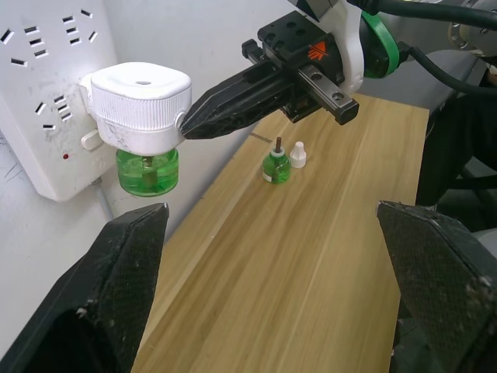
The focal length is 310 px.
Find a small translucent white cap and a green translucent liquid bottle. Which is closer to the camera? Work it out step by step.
Small translucent white cap: at (297, 155), depth ≈ 48.3 cm
Green translucent liquid bottle: at (145, 176), depth ≈ 21.3 cm
Depths: 21.3 < 48.3
Closer to the camera: green translucent liquid bottle
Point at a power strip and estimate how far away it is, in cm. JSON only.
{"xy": [56, 42], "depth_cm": 17.7}
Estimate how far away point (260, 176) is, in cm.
48.6
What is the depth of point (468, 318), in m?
0.063
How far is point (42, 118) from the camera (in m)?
0.182
